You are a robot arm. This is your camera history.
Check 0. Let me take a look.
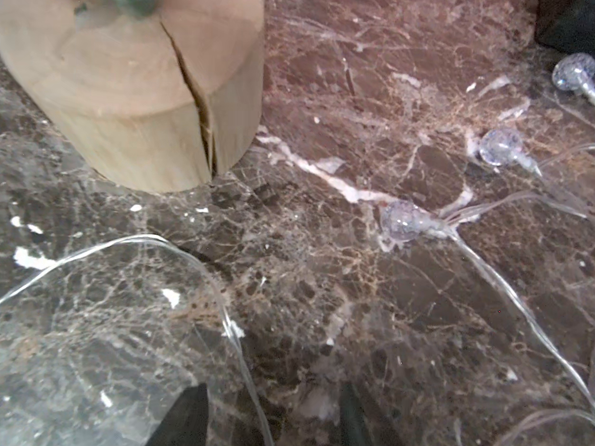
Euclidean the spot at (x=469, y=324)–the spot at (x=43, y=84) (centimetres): 17.6
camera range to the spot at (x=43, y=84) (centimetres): 9.4
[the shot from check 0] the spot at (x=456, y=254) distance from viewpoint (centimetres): 14.8
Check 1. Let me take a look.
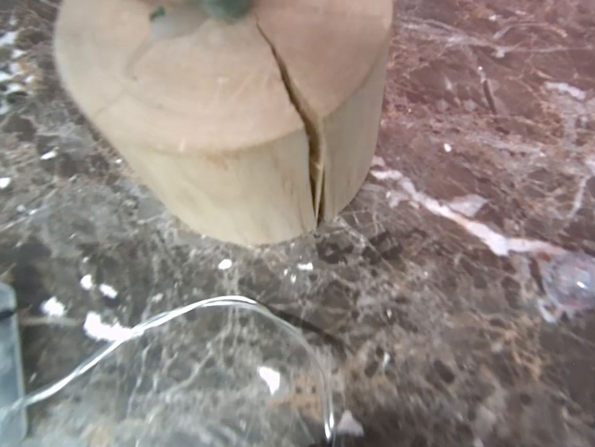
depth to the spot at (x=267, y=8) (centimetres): 10.2
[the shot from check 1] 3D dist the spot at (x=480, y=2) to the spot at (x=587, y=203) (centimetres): 10.4
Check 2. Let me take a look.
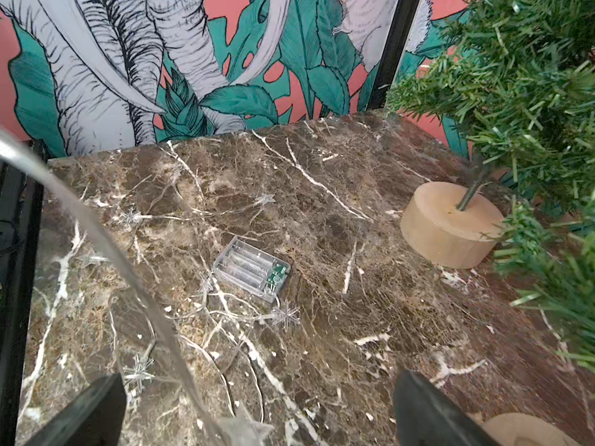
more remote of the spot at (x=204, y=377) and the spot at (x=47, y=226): spot at (x=47, y=226)
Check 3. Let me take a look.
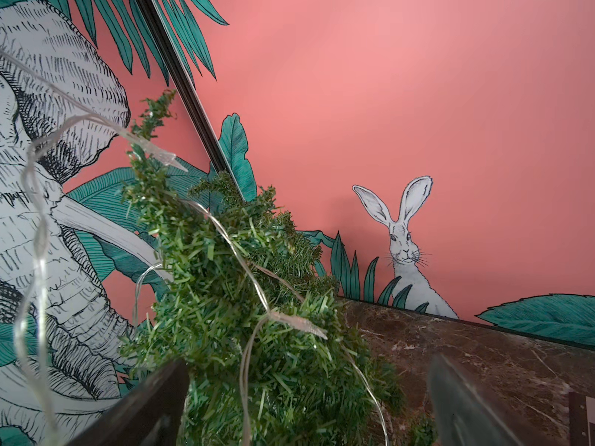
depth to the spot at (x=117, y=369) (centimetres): 63.8
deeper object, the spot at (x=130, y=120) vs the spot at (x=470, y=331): spot at (x=130, y=120)
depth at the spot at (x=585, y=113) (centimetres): 29.6
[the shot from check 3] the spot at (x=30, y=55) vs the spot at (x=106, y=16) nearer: spot at (x=30, y=55)
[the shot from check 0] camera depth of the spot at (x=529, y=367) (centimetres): 13.6
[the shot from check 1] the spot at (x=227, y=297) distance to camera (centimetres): 12.1
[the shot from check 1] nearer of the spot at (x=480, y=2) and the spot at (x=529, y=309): spot at (x=529, y=309)
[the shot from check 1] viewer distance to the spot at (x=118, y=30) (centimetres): 10.4
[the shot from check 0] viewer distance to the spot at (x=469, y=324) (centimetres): 13.8
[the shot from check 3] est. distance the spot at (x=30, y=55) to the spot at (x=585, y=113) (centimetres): 98.9
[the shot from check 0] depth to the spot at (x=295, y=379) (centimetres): 12.2
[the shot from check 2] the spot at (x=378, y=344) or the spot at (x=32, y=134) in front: spot at (x=378, y=344)
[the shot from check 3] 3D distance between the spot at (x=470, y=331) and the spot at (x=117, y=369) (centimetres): 82.0
